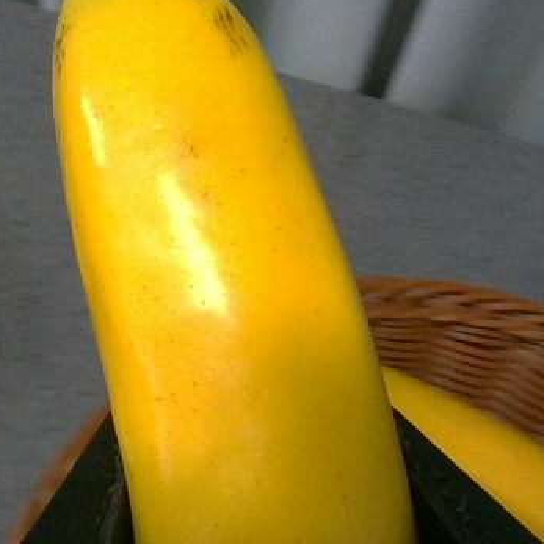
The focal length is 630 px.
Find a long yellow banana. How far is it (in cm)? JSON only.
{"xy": [265, 472], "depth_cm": 6.8}
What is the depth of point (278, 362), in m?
0.07
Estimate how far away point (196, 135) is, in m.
0.08
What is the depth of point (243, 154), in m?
0.08
